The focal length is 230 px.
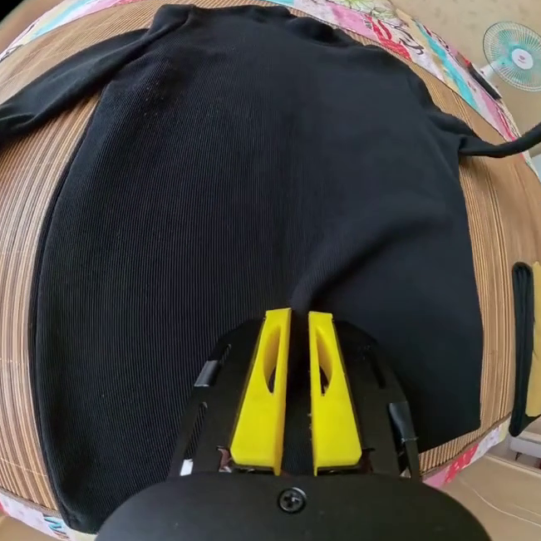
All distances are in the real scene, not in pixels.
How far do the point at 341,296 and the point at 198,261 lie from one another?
0.324 ft

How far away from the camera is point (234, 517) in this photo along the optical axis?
3.3 centimetres

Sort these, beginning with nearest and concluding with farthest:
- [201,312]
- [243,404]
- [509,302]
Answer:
[243,404], [201,312], [509,302]

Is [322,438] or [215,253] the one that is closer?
[322,438]

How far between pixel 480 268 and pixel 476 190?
0.12 m

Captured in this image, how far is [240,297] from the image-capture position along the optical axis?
5.75 inches

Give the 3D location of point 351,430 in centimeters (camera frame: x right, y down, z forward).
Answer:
(2.4, 4.8, 5.7)

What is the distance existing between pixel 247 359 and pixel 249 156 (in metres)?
0.15

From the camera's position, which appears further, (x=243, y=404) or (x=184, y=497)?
(x=243, y=404)

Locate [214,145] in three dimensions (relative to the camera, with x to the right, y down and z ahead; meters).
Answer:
(-0.044, -0.096, 0.168)

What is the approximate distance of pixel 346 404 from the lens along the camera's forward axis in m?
0.07

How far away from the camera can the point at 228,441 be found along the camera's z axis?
2.26 inches

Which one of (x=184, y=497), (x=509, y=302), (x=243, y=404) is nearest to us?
(x=184, y=497)

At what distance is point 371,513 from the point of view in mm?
30

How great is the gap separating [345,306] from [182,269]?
11.1 centimetres

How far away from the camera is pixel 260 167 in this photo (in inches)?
6.87

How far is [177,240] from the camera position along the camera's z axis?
0.478 feet

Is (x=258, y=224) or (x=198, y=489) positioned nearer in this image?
(x=198, y=489)

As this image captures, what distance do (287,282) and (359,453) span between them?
0.12m

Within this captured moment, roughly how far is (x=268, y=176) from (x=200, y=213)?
0.06 meters

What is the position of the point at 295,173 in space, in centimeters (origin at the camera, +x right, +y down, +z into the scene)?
(1.8, -7.8, 18.2)

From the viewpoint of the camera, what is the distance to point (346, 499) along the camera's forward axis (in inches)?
1.34

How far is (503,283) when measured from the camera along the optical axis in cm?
22.1
